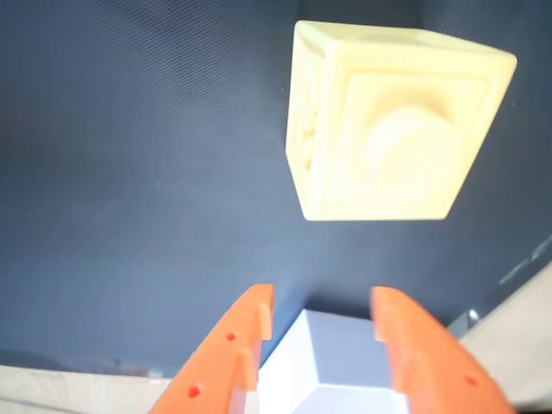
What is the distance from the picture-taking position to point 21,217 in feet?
0.56

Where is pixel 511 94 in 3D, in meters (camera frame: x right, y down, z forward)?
(0.123, -0.061, 0.154)

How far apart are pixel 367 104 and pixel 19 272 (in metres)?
0.24

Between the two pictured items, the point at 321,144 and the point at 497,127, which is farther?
the point at 497,127

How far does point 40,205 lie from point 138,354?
0.596ft

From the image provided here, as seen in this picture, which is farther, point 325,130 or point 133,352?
point 133,352

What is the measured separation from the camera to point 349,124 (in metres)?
0.10

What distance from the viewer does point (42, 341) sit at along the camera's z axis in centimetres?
25.6

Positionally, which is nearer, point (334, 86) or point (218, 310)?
point (334, 86)

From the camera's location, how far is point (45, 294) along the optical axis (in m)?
0.22

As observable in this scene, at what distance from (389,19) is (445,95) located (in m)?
0.06

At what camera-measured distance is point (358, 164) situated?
0.10m

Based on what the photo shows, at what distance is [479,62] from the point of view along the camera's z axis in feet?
0.30

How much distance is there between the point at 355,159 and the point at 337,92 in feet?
0.08

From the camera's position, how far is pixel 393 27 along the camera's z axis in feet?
0.42

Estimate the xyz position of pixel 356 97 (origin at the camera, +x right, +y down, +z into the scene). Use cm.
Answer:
(2.5, -3.4, 9.1)

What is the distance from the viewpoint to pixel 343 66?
0.282 feet
